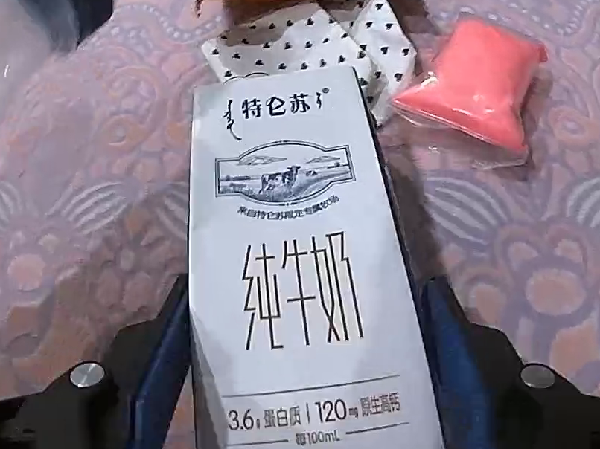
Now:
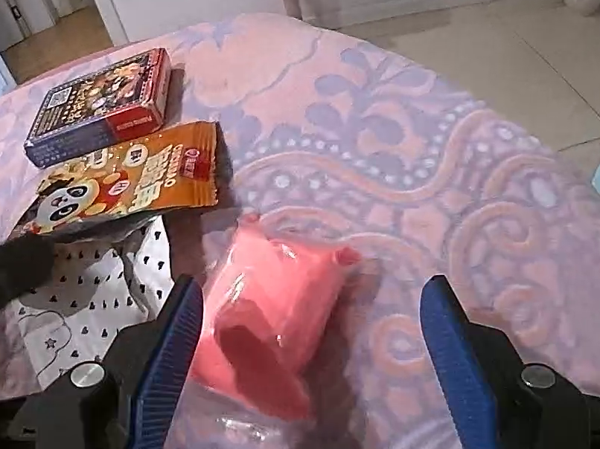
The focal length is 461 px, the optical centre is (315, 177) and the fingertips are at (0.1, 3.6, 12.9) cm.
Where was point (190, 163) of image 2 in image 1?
out of view
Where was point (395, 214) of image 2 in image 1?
[556, 48]
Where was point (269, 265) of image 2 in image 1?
[495, 40]
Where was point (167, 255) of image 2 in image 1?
[394, 19]
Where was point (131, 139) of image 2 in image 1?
out of view
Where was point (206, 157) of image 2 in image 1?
out of view
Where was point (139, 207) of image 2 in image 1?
out of view
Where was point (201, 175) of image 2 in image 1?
out of view
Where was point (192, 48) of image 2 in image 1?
out of view
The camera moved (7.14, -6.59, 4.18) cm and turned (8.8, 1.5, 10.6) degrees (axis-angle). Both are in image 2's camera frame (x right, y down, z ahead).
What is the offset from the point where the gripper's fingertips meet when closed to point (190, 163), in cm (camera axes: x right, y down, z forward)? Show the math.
Match in image 1: out of view, so can't triangulate
Depth ≈ 18.9 cm
Right of the camera = (x - centre x) · depth / focal length = (190 - 315) · 18.9 / 461 = -5.1 cm
Down from the camera = (y - centre y) · depth / focal length = (163 - 177) · 18.9 / 461 = -0.6 cm
Offset = (right, down, depth) - fingertips = (-5.1, -0.6, 18.9) - (0.1, 3.6, 12.9) = (-5.2, -4.2, 6.0) cm
If I closed now, would that point be between the fingertips? no
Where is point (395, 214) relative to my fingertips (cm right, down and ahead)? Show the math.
Match in image 1: (556, 48)
Lens distortion: too large to triangulate
Depth ≈ 16.7 cm
Right of the camera = (x - centre x) · depth / focal length = (395 - 315) · 16.7 / 461 = 2.9 cm
Down from the camera = (y - centre y) · depth / focal length = (214 - 177) · 16.7 / 461 = 1.3 cm
Offset = (right, down, depth) - fingertips = (2.9, 1.3, 16.7) - (0.1, 3.6, 12.9) = (2.8, -2.3, 3.8) cm
If I closed now, would that point be between the fingertips? no
